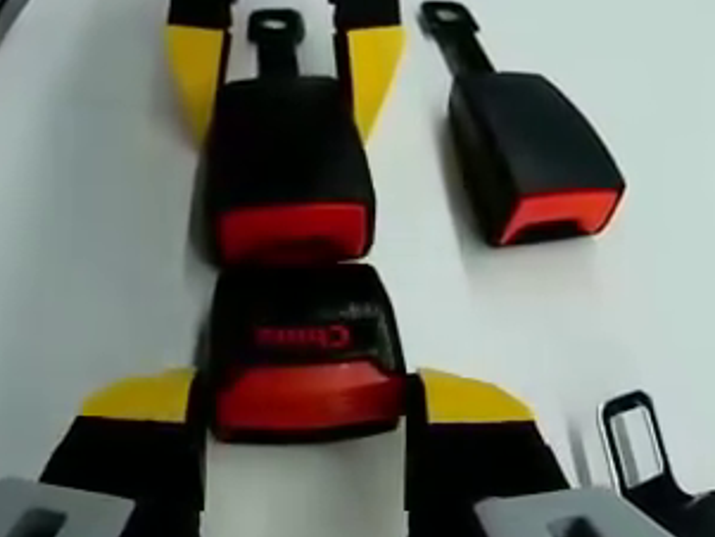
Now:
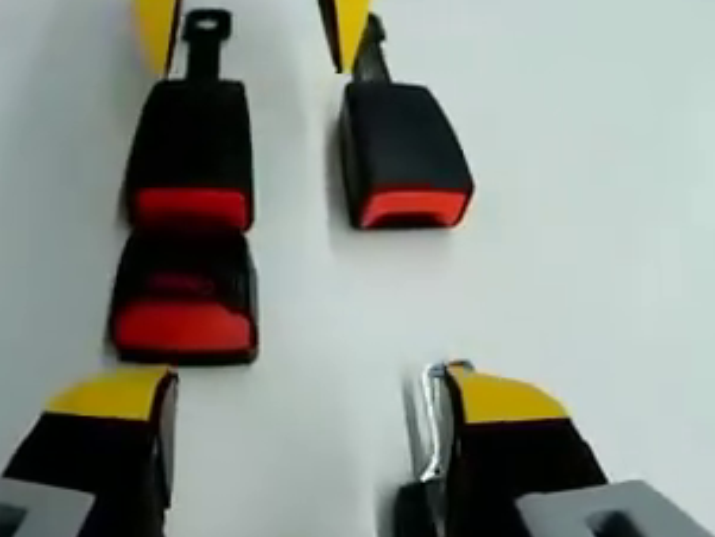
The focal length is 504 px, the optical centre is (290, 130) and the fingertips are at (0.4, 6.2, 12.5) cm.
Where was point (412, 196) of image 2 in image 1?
[558, 200]
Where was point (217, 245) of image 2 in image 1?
[338, 278]
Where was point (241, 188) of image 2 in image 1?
[357, 199]
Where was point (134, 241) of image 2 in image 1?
[224, 281]
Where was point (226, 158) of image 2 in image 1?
[328, 165]
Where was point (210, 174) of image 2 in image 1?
[310, 187]
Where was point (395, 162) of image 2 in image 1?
[532, 162]
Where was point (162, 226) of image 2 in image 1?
[259, 258]
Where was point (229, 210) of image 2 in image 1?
[344, 228]
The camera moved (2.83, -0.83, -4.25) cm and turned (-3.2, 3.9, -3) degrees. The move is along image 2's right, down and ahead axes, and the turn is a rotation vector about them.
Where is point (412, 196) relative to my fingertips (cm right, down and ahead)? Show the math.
In image 1: (558, 200)
Lens distortion: too large to triangulate
Depth by eye ≈ 19.9 cm
Right of the camera = (x - centre x) · depth / focal length = (412 - 290) · 19.9 / 504 = 4.8 cm
Down from the camera = (y - centre y) · depth / focal length = (196 - 130) · 19.9 / 504 = 2.6 cm
Offset = (right, down, depth) - fingertips = (4.8, 2.6, 19.9) - (0.4, 6.2, 12.5) = (4.4, -3.6, 7.4) cm
Is that point where the fingertips would close? no
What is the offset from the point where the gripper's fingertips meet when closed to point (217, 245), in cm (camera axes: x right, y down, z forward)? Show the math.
In image 1: (338, 278)
Lens distortion: small
With the camera's turn undone = (338, 278) rotated by (3.2, -3.9, 3) degrees = (296, 249)
Disparity in x = 296 - 217 = 79 px
Pixels from centre = 296 - 290 = 6 px
Depth = (focal length · move right - pixels from centre · move ahead) / disparity = (504 · 2.83 - 6 · (-4.25)) / 79 = (1426.32 - (-25.5)) / 79 = 1451.82 / 79 = 18.4 cm
Right of the camera = (x - centre x) · depth / focal length = (217 - 290) · 18.4 / 504 = -2.7 cm
Down from the camera = (y - centre y) · depth / focal length = (245 - 130) · 18.4 / 504 = 4.2 cm
Offset = (right, down, depth) - fingertips = (-2.7, 4.2, 18.4) - (0.4, 6.2, 12.5) = (-3.1, -2.0, 5.9) cm
Is that point where the fingertips would close? no
